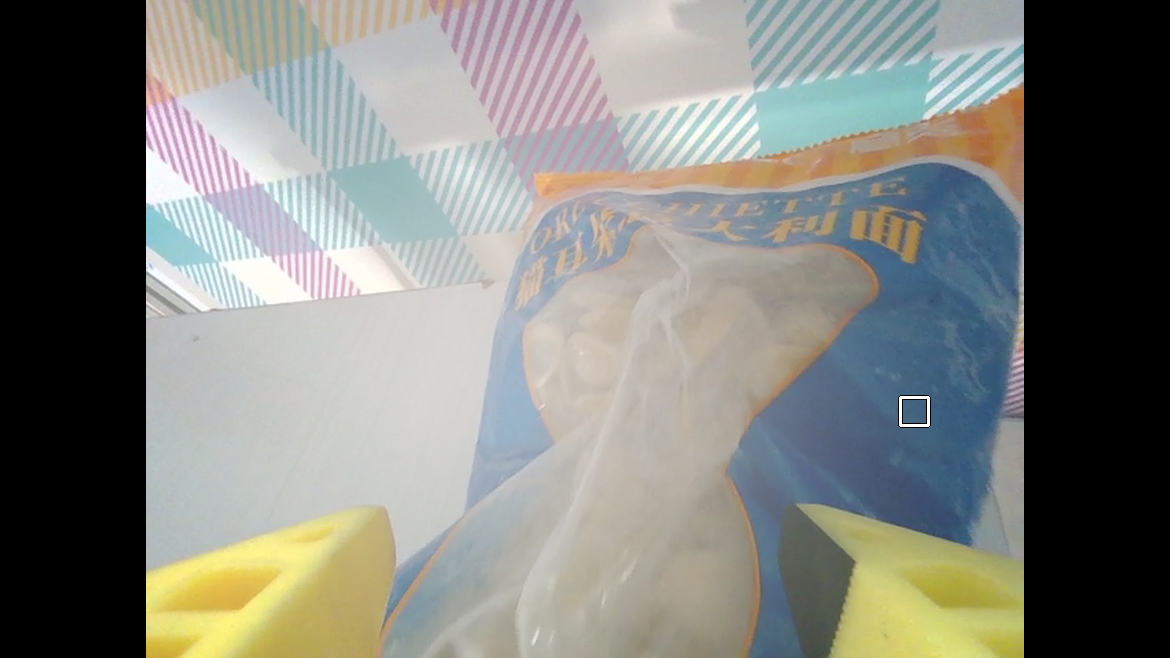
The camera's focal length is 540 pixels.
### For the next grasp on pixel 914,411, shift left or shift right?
Right

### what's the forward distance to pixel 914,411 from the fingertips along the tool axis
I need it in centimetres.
3.1 cm

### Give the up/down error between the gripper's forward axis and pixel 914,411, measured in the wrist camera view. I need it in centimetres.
0.4 cm up

